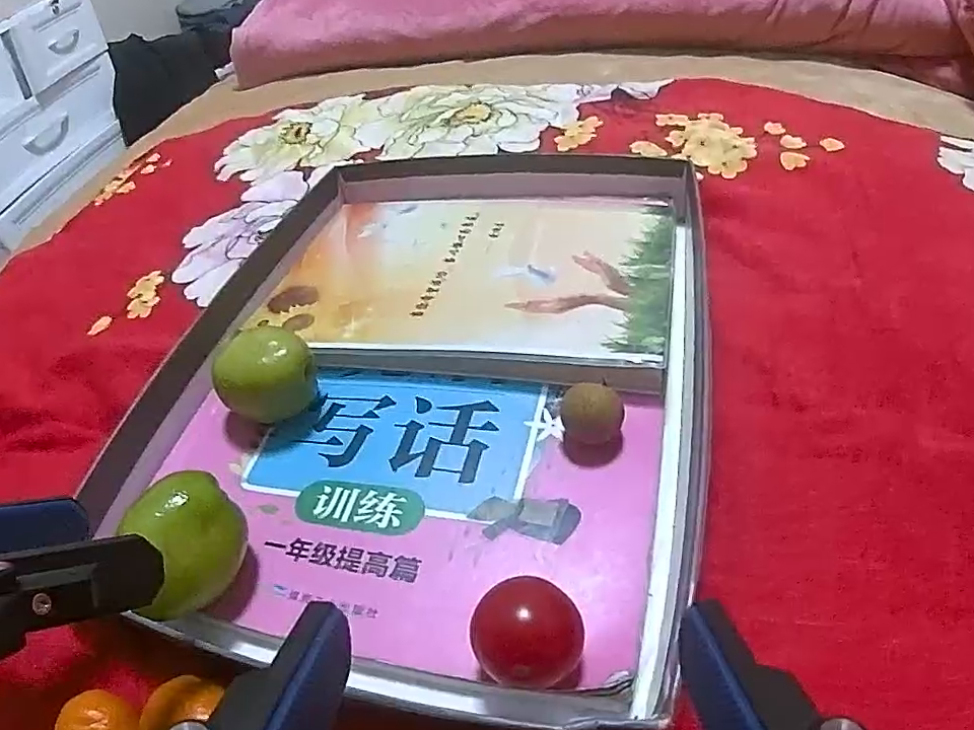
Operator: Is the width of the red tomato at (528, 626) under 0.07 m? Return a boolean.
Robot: True
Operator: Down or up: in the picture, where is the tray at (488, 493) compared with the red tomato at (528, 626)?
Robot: Up
